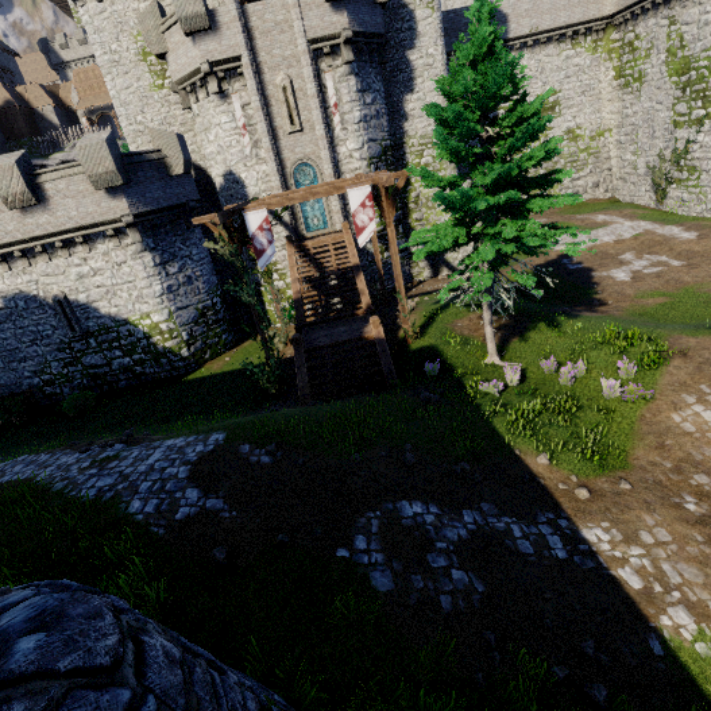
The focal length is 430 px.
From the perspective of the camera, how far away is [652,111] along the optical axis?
3088 centimetres

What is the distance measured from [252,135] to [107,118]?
57.8m

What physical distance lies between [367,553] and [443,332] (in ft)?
37.9

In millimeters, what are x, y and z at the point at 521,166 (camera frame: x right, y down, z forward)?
(4819, -5523, 12556)

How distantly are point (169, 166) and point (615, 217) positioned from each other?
28946 mm

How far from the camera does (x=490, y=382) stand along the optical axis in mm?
13585

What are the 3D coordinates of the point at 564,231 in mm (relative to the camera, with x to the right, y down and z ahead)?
(6758, -4048, 14056)

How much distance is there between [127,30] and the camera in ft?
75.9

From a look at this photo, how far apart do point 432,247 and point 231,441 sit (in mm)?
8307

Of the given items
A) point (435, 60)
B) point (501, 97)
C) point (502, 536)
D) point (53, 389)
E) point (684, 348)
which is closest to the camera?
point (502, 536)

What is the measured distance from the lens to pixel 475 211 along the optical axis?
13.2 m

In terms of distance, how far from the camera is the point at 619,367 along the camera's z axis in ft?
45.5

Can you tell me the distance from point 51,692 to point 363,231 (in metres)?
14.6

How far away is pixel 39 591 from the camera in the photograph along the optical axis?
3.41 m

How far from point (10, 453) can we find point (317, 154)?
2058 cm

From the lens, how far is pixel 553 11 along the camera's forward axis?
103 feet

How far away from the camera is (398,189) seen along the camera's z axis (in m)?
15.5

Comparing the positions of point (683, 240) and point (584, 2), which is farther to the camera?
point (584, 2)

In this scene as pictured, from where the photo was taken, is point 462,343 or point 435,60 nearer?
point 462,343

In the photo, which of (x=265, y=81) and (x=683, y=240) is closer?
(x=265, y=81)

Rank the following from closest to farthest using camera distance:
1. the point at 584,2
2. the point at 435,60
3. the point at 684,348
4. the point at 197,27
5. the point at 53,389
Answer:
1. the point at 684,348
2. the point at 197,27
3. the point at 53,389
4. the point at 435,60
5. the point at 584,2

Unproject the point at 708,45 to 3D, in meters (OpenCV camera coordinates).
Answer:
(20.94, -18.46, 25.67)

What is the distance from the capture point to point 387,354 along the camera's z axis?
1527cm
